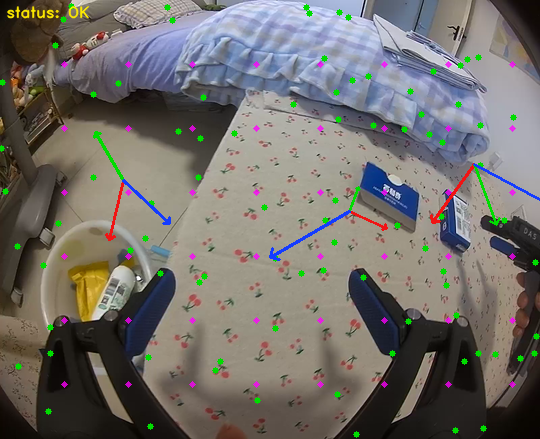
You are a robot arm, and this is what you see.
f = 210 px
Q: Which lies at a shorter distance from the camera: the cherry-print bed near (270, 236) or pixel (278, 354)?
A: Pixel (278, 354)
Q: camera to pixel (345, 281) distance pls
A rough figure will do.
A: About 18 cm
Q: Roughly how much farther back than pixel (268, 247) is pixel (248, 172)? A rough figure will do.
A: About 4 cm
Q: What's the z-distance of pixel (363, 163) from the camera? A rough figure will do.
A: About 27 cm
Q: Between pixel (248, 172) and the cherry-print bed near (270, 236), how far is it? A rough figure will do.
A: About 8 cm
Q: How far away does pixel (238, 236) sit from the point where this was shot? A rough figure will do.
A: About 20 cm
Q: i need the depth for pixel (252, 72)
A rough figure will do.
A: About 32 cm
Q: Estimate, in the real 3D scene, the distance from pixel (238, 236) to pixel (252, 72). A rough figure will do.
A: About 31 cm
